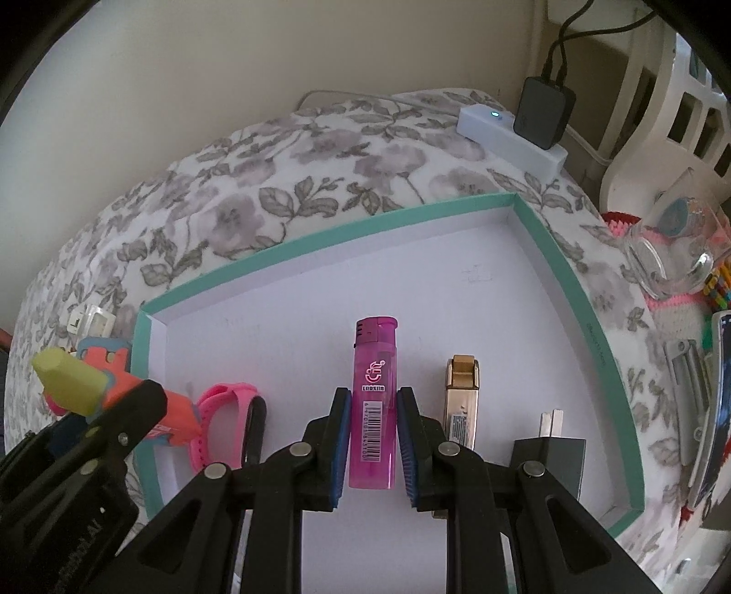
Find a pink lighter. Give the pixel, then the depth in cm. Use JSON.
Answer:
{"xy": [373, 402], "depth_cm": 11.9}

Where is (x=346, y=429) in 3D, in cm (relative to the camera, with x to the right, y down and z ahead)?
(-0.9, 4.1, 10.2)

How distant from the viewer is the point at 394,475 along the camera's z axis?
0.362 feet

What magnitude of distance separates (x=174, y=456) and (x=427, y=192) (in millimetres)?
280

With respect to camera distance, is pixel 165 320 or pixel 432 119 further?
pixel 432 119

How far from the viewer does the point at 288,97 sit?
11.87 inches

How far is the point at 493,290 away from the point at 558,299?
47mm

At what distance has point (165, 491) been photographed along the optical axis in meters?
0.126

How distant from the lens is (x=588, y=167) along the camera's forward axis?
0.241 m

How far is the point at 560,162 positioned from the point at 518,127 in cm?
5.2

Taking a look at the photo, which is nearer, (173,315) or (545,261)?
(545,261)

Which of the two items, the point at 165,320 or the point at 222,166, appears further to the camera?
the point at 222,166

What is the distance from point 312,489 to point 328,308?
12.1 centimetres

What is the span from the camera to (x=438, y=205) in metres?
0.164

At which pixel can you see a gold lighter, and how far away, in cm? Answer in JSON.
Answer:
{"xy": [463, 402], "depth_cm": 12.4}

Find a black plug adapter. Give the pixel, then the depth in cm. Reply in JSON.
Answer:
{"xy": [548, 457], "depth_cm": 9.4}

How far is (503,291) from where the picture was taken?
0.547 ft

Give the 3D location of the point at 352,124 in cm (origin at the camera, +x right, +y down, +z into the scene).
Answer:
(-2.1, -22.8, 26.6)

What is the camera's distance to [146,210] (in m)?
0.264

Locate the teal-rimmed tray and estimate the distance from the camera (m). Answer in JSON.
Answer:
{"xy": [590, 320], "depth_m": 0.129}

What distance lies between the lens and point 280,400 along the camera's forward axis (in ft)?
0.508
